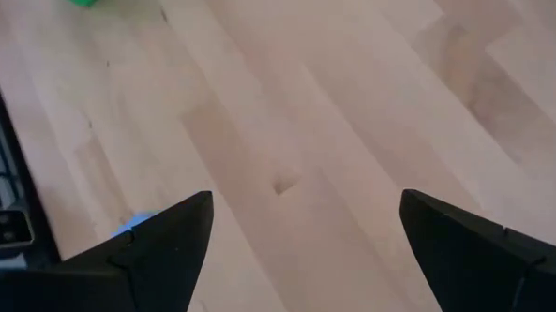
far object the surface at (81, 87) vs the surface at (526, 218):
surface at (81, 87)
sensor-to-surface at (488, 152) distance (inches):
10.3
camera depth of the surface at (488, 214) (inches):
10.0
point-to-point distance the surface at (526, 218)–the surface at (488, 152) (inches):
2.4
depth at the surface at (222, 61) (inches):
13.0
measured depth of the surface at (220, 212) (inches):
11.8
distance camera to the surface at (270, 279) (inches):
11.0
